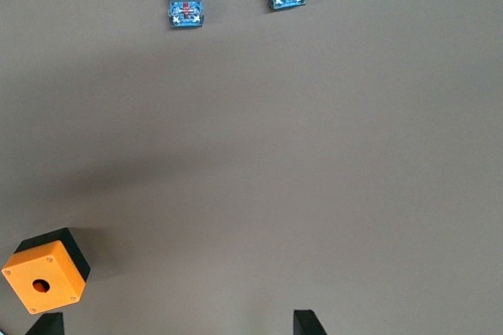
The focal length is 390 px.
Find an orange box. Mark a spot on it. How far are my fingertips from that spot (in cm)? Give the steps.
Where the fingertips would meet: at (178, 318), depth ~ 16.4 cm
Orange box: at (46, 271), depth ~ 47.8 cm
Forward = object depth - fingertip depth = 47.8 - 16.4 = 31.4 cm
Right of the fingertips ~ -18.4 cm
Down from the fingertips ~ 5.7 cm
Total distance = sqrt(forward**2 + right**2 + down**2) = sqrt(31.4**2 + (-18.4)**2 + 5.7**2) = 36.8 cm
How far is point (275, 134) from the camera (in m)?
0.48
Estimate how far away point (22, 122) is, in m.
0.46
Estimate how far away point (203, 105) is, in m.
0.46
